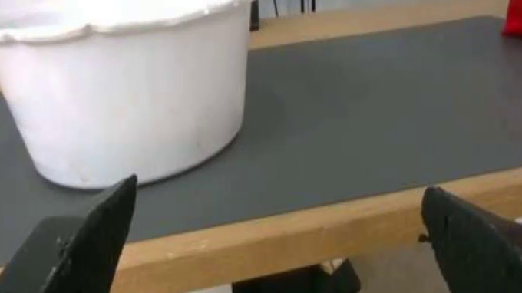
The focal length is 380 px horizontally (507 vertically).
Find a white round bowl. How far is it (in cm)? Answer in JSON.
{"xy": [119, 82], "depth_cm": 24.8}
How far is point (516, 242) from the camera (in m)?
0.086
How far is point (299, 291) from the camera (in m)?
1.380
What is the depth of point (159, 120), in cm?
27.0
